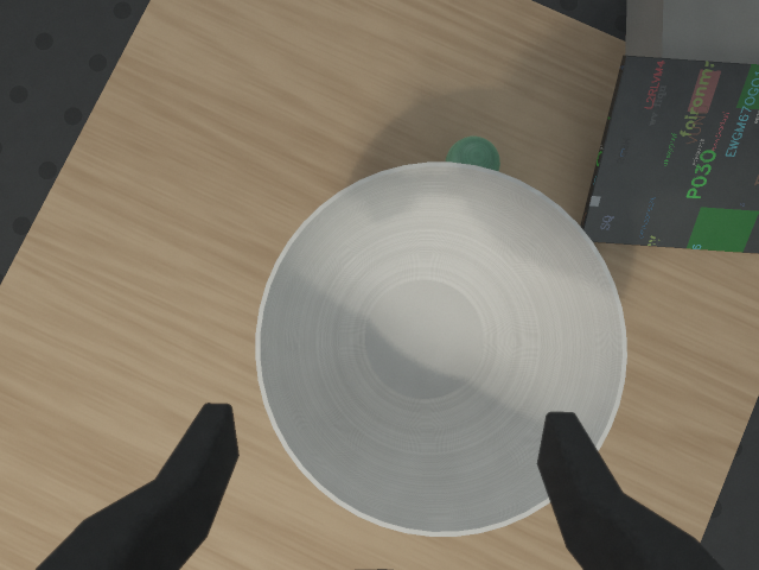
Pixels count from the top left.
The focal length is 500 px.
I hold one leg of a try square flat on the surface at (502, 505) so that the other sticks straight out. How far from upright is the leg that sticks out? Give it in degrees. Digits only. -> 85
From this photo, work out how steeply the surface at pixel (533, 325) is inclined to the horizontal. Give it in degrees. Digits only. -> 47
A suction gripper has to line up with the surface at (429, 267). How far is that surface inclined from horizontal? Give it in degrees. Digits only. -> 38
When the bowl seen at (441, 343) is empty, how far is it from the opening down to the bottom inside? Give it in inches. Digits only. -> 3
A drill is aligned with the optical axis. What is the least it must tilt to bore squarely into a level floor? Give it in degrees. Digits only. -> 5
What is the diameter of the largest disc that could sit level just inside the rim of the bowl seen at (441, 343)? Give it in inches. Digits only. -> 6
